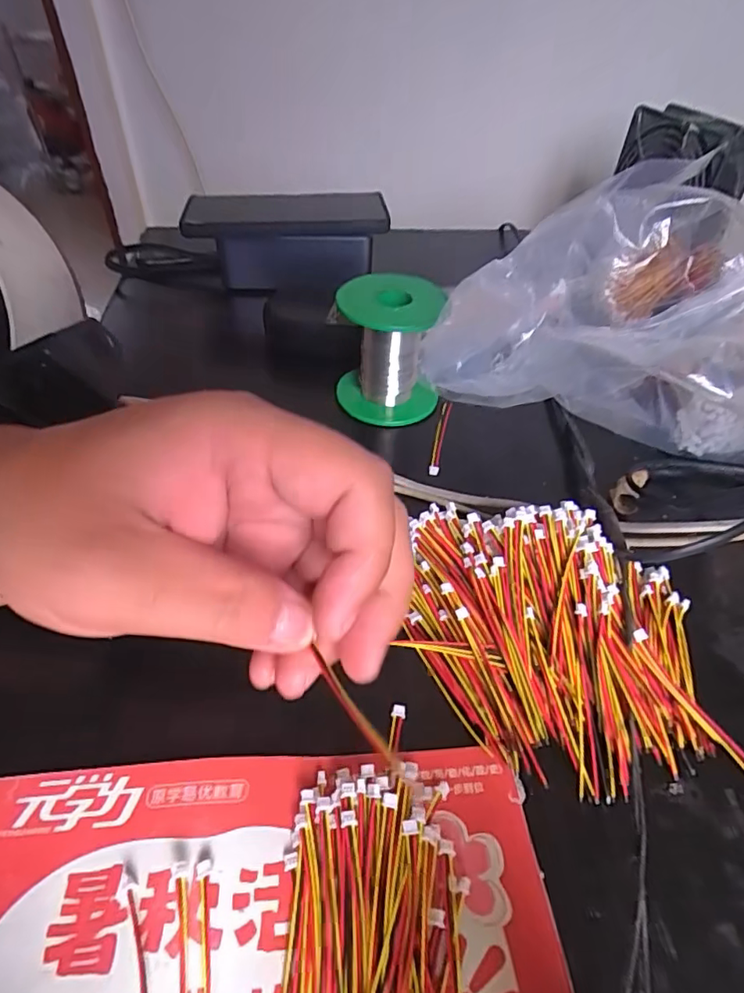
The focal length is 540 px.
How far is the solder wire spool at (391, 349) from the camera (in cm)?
34.2
